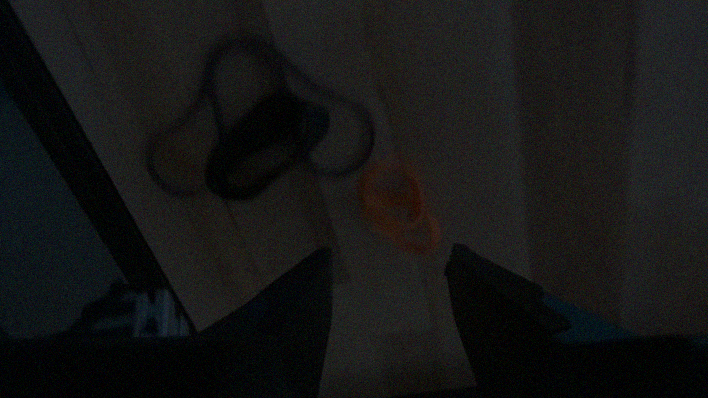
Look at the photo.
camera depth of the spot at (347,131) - 14.9cm
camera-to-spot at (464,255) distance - 9.6cm
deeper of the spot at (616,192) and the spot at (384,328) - the spot at (384,328)
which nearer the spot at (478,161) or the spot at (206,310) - the spot at (478,161)
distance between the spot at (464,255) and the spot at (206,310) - 15.5cm
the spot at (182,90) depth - 14.6cm
